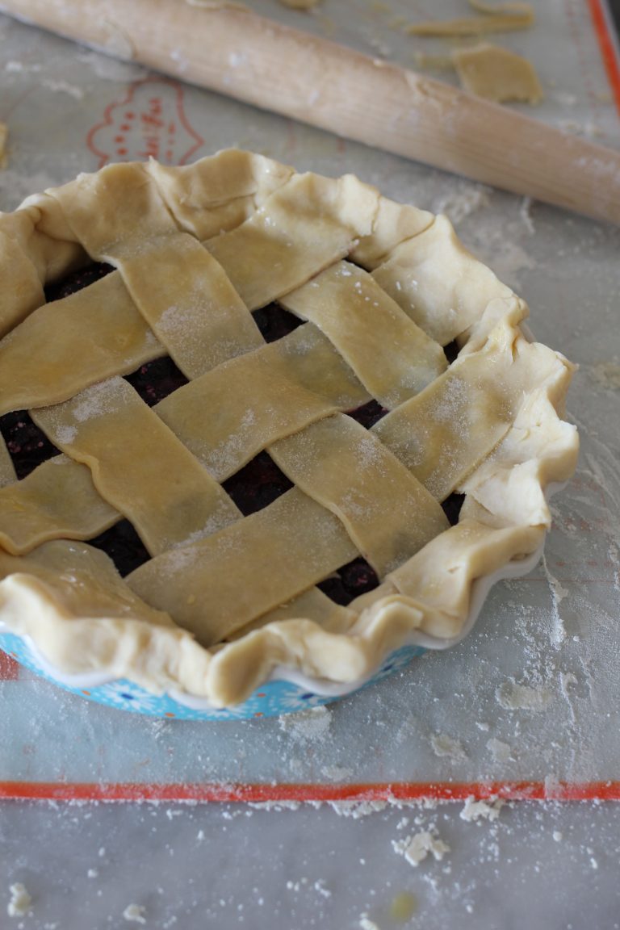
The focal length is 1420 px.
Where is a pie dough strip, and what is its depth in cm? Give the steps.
Location: (252, 577)
Endpoints: (152, 605), (341, 527)
Size in pixels = √((341 - 152)² + (605 - 527)²) = 204 px
True size ≈ 8.1 cm
Distance from the camera = focal length · true size / size in pixels = 1420 · 8.1 / 204 = 56.4 cm
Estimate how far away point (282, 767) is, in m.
0.59
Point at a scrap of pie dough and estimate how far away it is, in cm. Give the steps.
Location: (497, 74)
Endpoints: (452, 56), (542, 91)
Size in pixels = √((542 - 452)² + (91 - 56)²) = 97 px
True size ≈ 5.8 cm
Distance from the camera = focal length · true size / size in pixels = 1420 · 5.8 / 97 = 84.9 cm
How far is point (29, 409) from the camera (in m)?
0.59
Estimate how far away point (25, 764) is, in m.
0.58
